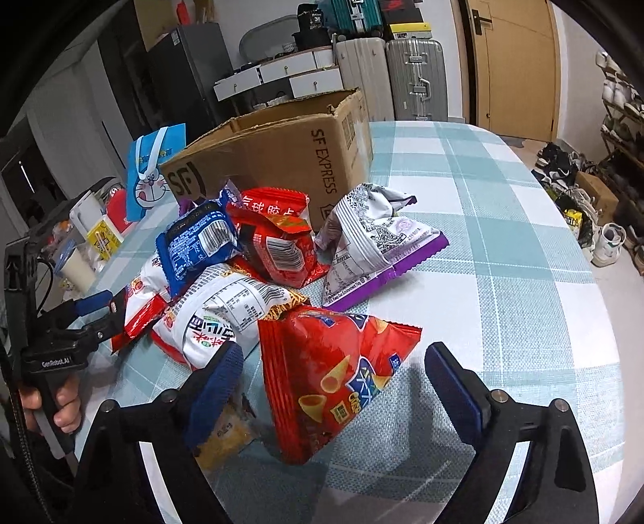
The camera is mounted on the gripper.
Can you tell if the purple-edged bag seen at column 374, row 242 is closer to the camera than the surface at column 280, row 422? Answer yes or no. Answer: No
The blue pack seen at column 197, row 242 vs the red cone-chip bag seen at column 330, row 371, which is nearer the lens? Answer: The red cone-chip bag
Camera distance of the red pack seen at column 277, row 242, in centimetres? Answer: 15.8 cm
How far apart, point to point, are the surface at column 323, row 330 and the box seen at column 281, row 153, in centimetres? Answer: 15.0 cm
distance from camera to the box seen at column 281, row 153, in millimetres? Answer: 179 mm
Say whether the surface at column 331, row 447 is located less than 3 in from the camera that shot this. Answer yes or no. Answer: No
